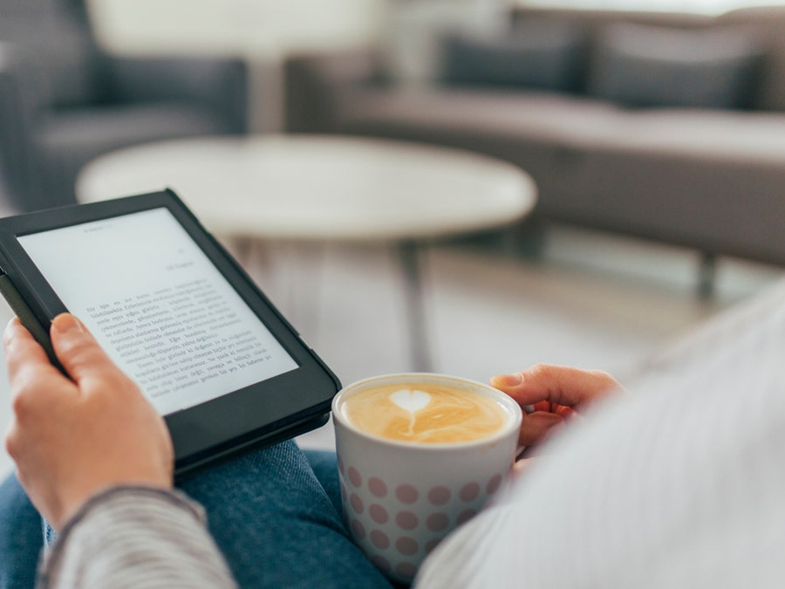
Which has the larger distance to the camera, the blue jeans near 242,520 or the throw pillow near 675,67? the throw pillow
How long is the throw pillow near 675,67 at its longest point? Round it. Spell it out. forty-two centimetres
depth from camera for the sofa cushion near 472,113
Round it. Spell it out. two hundred ninety centimetres
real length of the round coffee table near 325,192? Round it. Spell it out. eighty-two centimetres
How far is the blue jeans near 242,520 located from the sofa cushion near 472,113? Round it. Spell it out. two hundred thirty-one centimetres
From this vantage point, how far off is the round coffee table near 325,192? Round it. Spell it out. one hundred eighty-nine centimetres
